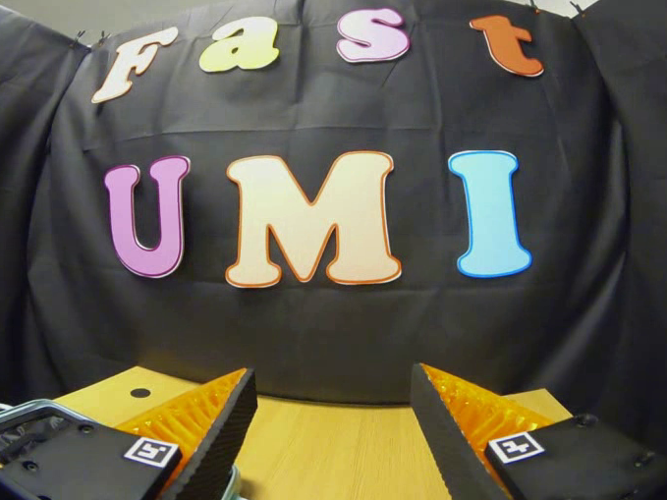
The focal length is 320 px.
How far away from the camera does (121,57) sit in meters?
0.707

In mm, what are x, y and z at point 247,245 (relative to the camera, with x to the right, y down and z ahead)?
(-183, -11, 647)

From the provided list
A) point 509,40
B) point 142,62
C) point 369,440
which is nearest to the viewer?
point 369,440

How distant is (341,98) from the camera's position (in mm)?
662

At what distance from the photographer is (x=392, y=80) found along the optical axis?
0.653 meters

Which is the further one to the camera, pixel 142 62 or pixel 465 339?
pixel 142 62

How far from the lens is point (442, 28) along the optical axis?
0.634m

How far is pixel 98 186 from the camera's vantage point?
2.272 feet

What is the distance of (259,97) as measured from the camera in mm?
675

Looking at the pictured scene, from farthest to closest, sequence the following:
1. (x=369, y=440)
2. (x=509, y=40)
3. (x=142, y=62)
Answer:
(x=142, y=62) → (x=509, y=40) → (x=369, y=440)

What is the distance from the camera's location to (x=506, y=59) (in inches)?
24.22

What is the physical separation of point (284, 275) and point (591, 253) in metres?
0.752

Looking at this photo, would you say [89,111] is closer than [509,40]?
No

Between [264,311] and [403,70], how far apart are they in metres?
0.731

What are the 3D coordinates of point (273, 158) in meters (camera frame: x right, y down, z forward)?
(-0.132, -0.226, 0.655)

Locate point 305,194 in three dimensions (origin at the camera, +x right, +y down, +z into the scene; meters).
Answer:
(-0.058, -0.131, 0.648)

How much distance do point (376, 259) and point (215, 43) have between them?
0.833 meters

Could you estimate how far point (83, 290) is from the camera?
703mm

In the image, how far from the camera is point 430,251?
24.72 inches

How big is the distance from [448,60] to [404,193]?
444 millimetres

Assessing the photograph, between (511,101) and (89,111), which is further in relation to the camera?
(89,111)

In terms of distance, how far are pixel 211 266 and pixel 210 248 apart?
47 millimetres

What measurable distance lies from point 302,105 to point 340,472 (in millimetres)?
876
